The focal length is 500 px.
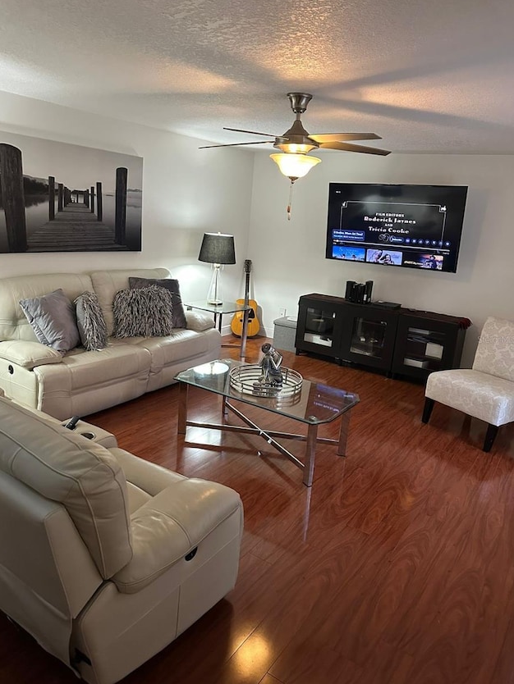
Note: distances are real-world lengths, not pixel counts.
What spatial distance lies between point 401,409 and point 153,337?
7.41ft

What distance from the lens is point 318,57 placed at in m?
2.16

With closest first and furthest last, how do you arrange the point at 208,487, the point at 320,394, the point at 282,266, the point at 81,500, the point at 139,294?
the point at 81,500, the point at 208,487, the point at 320,394, the point at 139,294, the point at 282,266

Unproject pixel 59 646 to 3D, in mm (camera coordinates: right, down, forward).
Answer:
(-634, 980, 1615)

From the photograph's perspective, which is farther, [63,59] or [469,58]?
[63,59]

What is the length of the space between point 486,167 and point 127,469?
14.3 ft

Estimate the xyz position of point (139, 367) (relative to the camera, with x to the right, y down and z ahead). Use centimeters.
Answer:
(-92, 20, 396)

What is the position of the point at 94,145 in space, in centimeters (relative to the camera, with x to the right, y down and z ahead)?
(-142, -172, 437)

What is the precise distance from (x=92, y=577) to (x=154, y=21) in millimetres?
1997

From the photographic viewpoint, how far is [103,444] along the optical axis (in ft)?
8.00

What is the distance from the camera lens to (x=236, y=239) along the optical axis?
20.8 feet

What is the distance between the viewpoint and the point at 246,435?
12.1 feet

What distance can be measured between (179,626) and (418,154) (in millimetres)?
4834

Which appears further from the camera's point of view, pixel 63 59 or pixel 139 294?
pixel 139 294

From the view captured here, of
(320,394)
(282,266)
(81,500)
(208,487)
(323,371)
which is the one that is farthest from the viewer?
(282,266)

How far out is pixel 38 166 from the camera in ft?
12.9

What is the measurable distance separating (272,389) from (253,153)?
3.94 m

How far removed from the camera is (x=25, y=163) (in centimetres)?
384

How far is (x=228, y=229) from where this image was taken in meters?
6.16

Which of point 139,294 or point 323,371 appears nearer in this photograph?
point 139,294

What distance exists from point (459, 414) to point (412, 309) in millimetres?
1351

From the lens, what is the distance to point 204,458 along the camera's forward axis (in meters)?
3.29

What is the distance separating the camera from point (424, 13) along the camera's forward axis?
5.37 ft
